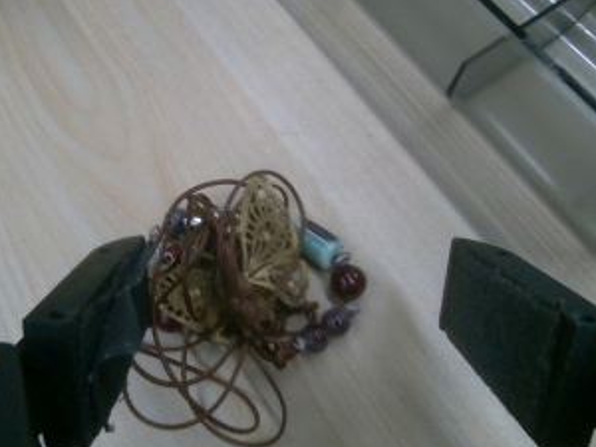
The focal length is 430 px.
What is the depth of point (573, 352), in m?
0.06
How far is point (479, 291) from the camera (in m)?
0.08
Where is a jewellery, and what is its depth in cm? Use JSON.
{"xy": [229, 271], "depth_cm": 11.7}
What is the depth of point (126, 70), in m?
0.16
